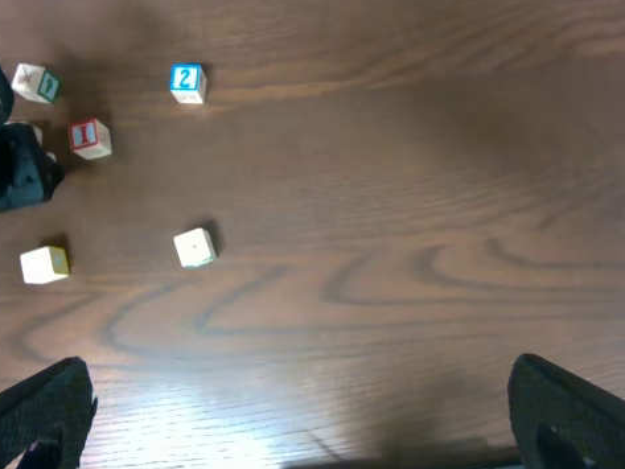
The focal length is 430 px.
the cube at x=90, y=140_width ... 4 centimetres
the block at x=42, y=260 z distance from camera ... 42 centimetres
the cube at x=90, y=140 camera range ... 44 centimetres
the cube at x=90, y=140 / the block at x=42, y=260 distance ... 13 centimetres
